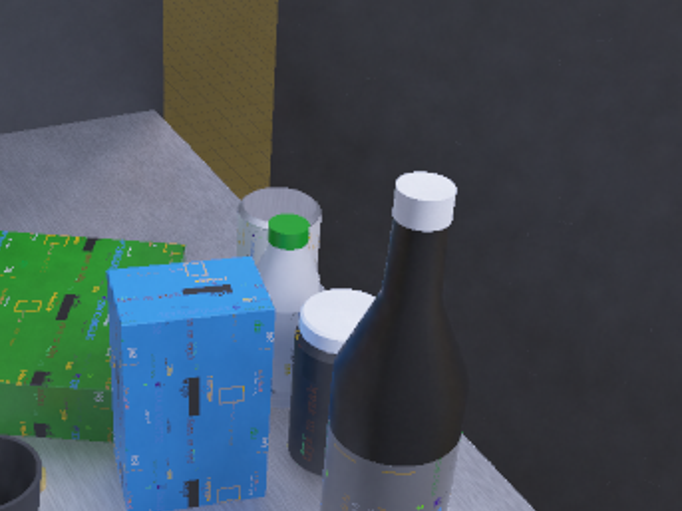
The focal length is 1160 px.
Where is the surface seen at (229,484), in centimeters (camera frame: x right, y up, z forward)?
(-7.7, -15.8, 79.3)

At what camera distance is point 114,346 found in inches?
29.60

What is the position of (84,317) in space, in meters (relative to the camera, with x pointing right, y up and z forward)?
(-0.199, -0.048, 0.893)

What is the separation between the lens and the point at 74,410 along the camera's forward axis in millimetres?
830

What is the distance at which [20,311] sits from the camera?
0.894 metres

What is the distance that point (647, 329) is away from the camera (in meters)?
0.925

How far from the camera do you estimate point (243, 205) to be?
913mm

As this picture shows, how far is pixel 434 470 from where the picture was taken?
24.99 inches

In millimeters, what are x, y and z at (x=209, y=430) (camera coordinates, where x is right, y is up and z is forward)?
(-87, -116, 762)

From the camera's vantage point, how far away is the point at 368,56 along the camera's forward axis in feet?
3.991

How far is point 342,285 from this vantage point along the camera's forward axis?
137.4cm

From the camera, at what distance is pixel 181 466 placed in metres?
0.771
